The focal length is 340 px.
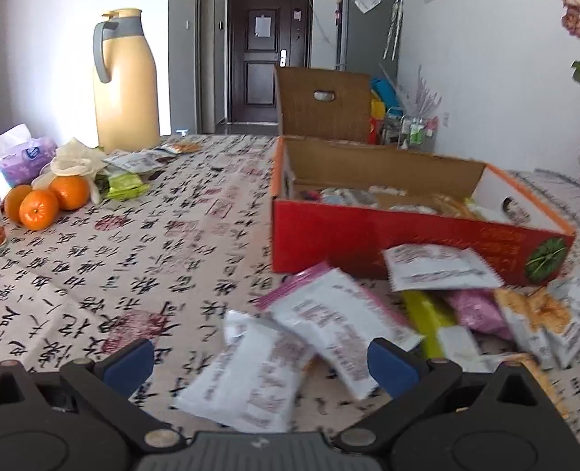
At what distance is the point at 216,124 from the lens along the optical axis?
4.243 metres

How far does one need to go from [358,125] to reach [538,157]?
73.9 centimetres

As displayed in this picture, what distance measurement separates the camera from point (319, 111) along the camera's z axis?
1.213 m

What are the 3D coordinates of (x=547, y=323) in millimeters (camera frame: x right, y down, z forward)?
(228, 70, 222)

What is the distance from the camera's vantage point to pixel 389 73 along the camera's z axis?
2.771 metres

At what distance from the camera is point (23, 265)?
0.261 m

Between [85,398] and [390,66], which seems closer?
[85,398]

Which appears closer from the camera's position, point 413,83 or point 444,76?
point 444,76

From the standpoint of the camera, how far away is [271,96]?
4.491 m

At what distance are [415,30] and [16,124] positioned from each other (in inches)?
151.71

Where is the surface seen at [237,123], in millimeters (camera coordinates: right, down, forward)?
(-717, -1598, 4523)

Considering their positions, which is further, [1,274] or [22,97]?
[22,97]

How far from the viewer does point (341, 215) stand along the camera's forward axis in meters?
0.253

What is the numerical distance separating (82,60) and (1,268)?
9.717 feet

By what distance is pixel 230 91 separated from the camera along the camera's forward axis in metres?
4.420

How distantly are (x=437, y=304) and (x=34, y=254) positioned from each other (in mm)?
381

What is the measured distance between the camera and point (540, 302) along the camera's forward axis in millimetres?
246

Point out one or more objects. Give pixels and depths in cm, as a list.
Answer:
- white packet (254, 380): 15.8 cm
